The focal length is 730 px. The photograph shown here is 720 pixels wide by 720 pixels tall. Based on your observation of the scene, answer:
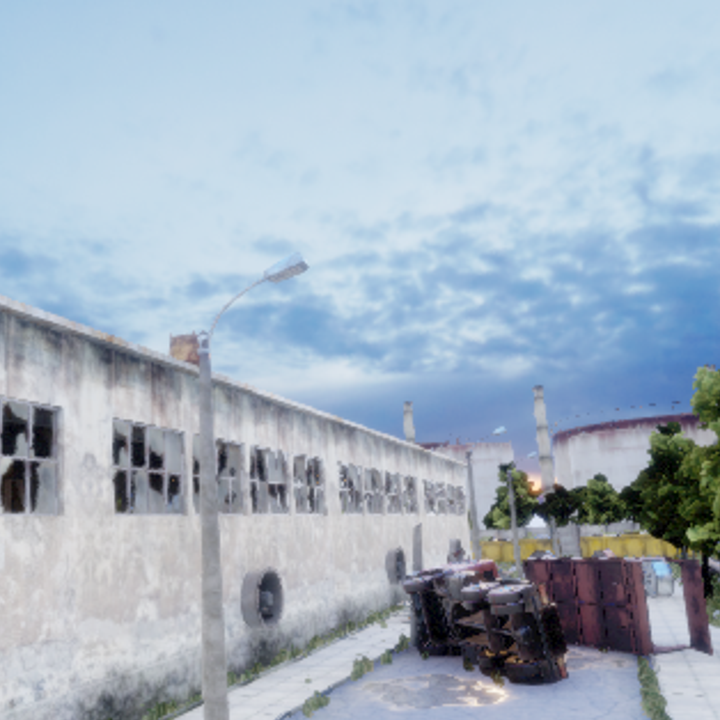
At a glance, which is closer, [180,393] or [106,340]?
[106,340]

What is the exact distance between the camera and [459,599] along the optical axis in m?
24.9

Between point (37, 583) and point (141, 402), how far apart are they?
6.29m

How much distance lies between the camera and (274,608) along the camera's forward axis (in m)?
25.9

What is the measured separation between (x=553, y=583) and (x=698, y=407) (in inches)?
330

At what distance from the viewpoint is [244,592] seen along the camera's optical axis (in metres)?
24.4

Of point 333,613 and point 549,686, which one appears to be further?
point 333,613

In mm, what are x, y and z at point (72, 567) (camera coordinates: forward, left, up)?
(16690, 6942, -5039)

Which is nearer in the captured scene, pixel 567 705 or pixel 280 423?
pixel 567 705

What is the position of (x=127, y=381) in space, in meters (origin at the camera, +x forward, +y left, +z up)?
(19.99, 6.59, -0.70)

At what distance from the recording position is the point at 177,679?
20.1 meters

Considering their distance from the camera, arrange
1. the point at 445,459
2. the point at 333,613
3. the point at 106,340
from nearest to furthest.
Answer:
the point at 106,340 < the point at 333,613 < the point at 445,459

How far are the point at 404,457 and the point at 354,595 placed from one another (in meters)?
14.3

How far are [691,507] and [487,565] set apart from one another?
7.39 m

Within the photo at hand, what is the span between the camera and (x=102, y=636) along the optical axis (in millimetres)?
17329

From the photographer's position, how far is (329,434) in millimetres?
35177

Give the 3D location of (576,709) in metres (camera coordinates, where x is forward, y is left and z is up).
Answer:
(18.35, -5.31, -8.82)

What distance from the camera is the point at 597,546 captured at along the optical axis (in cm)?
7701

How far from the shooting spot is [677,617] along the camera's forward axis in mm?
33956

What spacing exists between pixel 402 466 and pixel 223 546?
81.6 ft

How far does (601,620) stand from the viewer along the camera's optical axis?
26542 millimetres

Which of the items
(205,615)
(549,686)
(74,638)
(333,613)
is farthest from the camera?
(333,613)

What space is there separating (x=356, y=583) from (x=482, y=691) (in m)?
15.9
